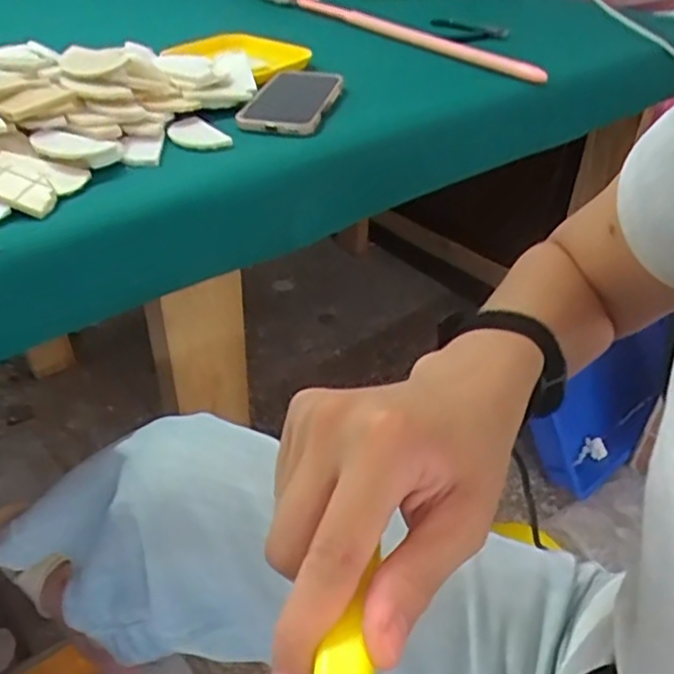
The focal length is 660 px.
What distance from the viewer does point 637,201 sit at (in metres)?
0.322

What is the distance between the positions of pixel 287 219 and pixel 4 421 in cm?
89.1

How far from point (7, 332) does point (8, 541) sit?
0.223 meters

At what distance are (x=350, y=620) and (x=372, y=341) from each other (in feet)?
4.134

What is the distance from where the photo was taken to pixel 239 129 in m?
0.627

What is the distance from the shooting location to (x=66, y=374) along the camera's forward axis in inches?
50.02

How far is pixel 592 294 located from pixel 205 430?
0.900ft

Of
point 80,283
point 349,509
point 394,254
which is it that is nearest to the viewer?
point 349,509

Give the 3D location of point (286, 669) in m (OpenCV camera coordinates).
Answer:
(-0.014, 0.095, 0.188)

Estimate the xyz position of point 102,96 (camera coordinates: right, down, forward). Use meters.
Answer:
(-0.205, -0.210, 0.576)

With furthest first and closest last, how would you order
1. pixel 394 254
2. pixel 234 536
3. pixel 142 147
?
1. pixel 394 254
2. pixel 142 147
3. pixel 234 536

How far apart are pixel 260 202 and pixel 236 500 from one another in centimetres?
25.8

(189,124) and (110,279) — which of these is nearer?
(110,279)

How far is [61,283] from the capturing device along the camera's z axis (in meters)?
0.475

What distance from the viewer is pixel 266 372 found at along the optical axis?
134.9 cm

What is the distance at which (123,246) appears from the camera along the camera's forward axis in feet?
1.641

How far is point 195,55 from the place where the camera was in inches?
28.17

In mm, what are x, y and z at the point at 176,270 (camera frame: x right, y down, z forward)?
(-127, -53, 525)

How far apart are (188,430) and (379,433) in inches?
11.59

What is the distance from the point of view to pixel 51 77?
587 millimetres

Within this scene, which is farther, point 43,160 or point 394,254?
point 394,254

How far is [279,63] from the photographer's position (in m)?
0.754

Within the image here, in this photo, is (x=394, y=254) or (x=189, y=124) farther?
(x=394, y=254)
